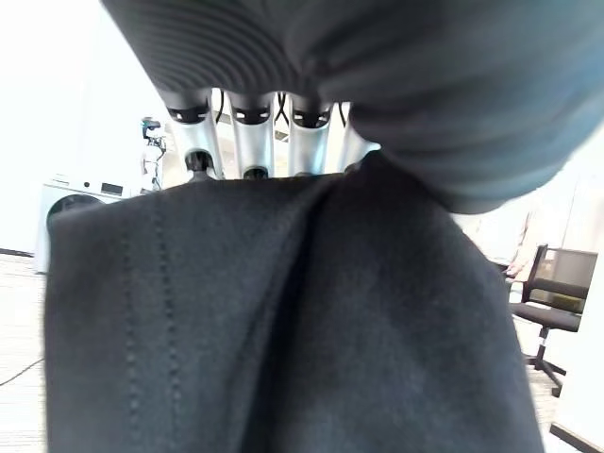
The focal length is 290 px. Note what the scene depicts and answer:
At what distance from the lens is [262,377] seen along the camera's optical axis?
0.061m

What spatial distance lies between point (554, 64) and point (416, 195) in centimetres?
3.3

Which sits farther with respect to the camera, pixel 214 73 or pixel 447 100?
pixel 214 73

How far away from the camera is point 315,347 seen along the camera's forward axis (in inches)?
2.38

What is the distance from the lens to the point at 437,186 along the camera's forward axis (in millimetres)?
73

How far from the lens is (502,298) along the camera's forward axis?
0.211 feet

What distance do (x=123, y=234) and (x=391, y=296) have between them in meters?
0.061

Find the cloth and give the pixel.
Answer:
(282, 321)

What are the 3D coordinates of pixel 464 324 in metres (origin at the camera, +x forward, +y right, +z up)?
(0.060, 0.032, -0.016)

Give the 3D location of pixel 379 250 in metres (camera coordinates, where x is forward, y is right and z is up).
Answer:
(0.068, 0.016, -0.002)

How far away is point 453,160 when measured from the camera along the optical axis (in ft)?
0.217

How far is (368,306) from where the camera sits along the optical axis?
0.207ft

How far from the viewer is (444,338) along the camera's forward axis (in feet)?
0.197

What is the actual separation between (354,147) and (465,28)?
0.068 m

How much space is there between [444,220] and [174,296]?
6.2 centimetres

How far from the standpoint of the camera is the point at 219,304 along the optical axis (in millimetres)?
62
